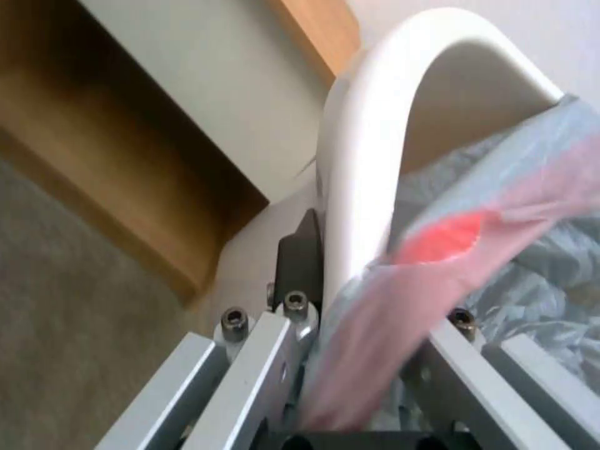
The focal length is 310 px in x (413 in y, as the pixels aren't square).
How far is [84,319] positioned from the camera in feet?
1.500

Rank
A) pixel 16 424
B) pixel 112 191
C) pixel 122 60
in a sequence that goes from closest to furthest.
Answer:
pixel 16 424 → pixel 112 191 → pixel 122 60

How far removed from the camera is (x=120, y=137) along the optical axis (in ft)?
1.762

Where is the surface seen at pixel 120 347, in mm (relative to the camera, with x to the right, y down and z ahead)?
(-285, 147, 479)

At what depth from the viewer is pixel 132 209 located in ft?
1.655

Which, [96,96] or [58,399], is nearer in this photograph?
[58,399]

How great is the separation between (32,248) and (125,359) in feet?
0.596

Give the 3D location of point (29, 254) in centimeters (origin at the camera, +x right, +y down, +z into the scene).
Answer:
(-39.2, 3.3, 43.6)

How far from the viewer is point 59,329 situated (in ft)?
1.415

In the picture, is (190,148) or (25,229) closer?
(25,229)

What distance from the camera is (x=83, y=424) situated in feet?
1.361

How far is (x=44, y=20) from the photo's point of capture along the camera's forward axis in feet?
1.600

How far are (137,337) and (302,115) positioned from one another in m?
0.389

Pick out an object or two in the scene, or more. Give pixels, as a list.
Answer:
- trash can [375,125]

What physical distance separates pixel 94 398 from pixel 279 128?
392 millimetres

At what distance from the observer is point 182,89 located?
352 millimetres

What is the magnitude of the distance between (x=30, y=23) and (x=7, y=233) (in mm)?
250

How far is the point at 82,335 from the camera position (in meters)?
0.448
